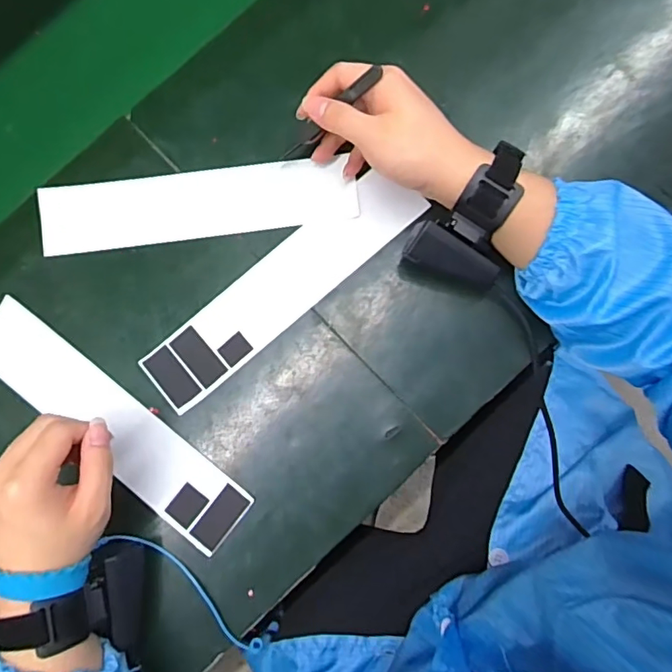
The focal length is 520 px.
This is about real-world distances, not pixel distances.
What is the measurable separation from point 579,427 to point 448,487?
0.160 m

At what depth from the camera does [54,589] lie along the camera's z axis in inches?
12.99

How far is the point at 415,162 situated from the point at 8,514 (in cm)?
34.6

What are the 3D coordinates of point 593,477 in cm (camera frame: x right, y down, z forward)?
(26.2, 14.4, 52.2)

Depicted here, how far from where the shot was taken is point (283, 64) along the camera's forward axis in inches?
17.57

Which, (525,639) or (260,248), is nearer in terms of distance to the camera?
(525,639)

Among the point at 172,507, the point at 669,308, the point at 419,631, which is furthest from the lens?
the point at 419,631

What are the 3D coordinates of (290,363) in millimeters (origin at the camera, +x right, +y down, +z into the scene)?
(-37, 23, 420)

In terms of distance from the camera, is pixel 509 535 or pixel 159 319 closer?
pixel 159 319

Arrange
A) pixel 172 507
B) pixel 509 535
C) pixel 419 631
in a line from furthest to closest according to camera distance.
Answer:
pixel 509 535, pixel 419 631, pixel 172 507

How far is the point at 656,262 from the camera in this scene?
34.6cm

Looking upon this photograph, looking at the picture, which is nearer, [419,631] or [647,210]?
[647,210]

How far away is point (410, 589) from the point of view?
595 millimetres

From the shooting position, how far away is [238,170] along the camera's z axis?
0.443 meters

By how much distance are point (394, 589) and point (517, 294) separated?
39.1 centimetres

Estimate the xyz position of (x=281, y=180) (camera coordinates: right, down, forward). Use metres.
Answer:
(-0.046, -0.131, 0.440)

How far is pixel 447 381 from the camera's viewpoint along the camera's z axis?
1.377 feet

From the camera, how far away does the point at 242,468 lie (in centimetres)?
41.2

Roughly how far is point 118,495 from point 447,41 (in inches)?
18.54

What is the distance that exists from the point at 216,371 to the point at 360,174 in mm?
203

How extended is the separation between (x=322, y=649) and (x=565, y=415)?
363mm

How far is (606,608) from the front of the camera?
0.980 ft

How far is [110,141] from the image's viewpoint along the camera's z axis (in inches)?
17.64
